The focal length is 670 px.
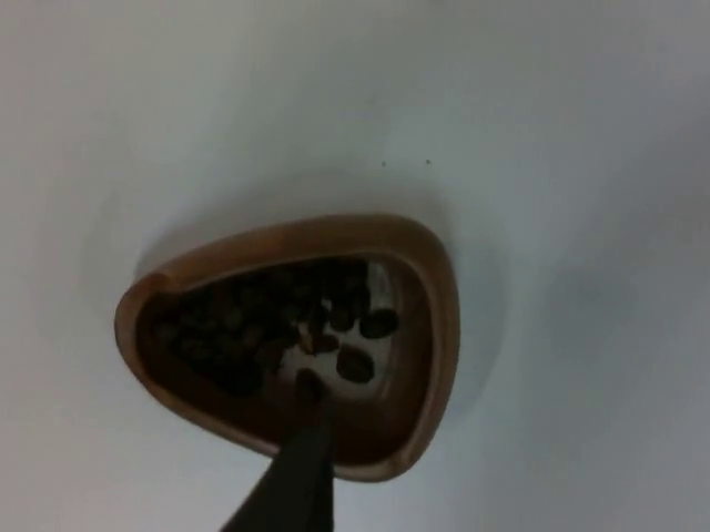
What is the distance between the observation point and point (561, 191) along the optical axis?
196 mm

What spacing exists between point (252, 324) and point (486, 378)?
0.073 meters

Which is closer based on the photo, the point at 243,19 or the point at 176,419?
the point at 243,19

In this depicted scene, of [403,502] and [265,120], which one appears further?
[403,502]

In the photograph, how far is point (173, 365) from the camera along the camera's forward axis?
0.648 ft

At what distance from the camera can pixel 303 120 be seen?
192 mm

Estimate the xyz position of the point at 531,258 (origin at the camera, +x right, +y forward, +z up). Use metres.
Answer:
(0.053, 0.200, 0.008)

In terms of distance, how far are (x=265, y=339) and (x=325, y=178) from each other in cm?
5.1

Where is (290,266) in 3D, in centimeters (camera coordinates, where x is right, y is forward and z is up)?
(-1.8, 19.5, 0.5)

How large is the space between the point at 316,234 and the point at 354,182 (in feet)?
0.083

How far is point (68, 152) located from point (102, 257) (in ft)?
0.103

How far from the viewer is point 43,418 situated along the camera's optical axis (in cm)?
21.2

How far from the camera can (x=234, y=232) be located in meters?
0.199

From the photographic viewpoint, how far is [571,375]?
0.208 meters

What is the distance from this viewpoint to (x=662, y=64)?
189 mm

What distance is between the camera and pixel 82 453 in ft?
0.704

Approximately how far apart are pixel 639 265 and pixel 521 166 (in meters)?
0.046

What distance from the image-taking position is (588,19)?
186mm

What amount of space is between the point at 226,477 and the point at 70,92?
124 millimetres

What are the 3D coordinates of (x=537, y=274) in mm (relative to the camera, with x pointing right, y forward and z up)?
(55, 201, 3)

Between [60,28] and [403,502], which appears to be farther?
[403,502]
